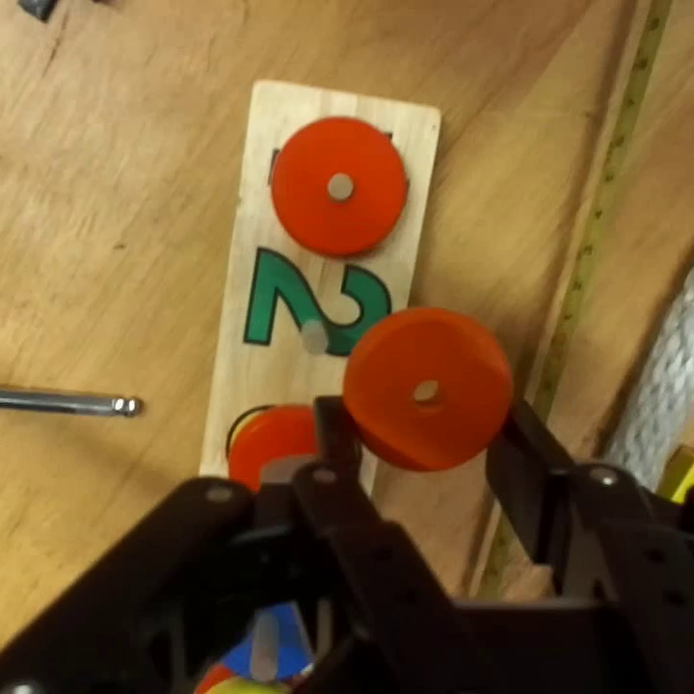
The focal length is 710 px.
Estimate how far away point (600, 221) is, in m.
0.196
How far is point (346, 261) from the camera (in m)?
0.202
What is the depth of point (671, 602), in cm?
8.6
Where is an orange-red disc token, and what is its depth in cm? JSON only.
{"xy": [427, 440], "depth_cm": 15.9}
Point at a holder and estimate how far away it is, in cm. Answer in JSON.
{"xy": [253, 371], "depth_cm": 21.0}
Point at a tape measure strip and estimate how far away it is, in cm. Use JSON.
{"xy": [586, 252], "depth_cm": 20.0}
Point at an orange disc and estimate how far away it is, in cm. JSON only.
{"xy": [338, 218], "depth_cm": 19.0}
